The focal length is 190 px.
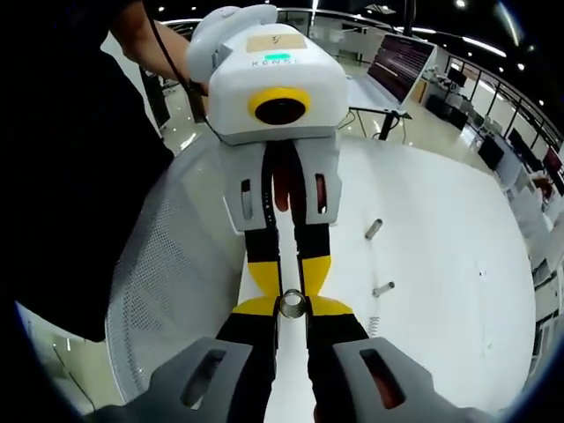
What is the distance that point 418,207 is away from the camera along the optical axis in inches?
15.33

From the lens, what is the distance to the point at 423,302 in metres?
0.26

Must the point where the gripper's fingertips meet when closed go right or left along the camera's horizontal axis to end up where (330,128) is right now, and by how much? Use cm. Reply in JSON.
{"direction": "right", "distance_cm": 2.0}

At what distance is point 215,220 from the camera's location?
0.32 meters

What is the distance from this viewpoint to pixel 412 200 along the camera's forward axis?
0.40 m

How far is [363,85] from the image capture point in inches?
19.86

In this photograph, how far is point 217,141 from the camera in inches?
11.61

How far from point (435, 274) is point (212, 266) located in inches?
17.73

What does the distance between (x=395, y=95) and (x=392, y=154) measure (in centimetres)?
19.3

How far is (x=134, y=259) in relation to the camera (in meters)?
0.17

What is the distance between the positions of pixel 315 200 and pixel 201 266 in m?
0.26

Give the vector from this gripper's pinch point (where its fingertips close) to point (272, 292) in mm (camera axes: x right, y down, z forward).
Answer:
(-16, -7, 0)

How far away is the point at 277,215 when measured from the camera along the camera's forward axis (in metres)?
0.37

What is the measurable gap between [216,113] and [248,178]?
0.05 metres

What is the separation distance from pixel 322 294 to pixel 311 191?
220 mm

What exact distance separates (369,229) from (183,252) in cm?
32.7

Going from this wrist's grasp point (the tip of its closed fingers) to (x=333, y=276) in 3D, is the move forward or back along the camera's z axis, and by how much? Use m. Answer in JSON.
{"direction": "forward", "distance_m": 0.174}

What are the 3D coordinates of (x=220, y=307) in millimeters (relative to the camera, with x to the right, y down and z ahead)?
(-122, 163, 287)

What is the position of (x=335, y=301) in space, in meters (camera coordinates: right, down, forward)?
(0.026, 0.049, 0.096)

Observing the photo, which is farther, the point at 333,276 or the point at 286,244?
the point at 286,244

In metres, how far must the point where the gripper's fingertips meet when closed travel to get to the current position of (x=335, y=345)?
0.07

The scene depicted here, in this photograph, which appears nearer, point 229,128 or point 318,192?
point 229,128

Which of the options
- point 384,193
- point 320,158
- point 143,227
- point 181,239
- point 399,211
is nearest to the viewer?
point 320,158

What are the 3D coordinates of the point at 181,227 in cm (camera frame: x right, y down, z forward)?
(-17.0, 2.0, 26.1)

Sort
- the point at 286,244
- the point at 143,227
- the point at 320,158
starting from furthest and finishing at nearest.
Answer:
the point at 286,244 → the point at 143,227 → the point at 320,158

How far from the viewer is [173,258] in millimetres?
245
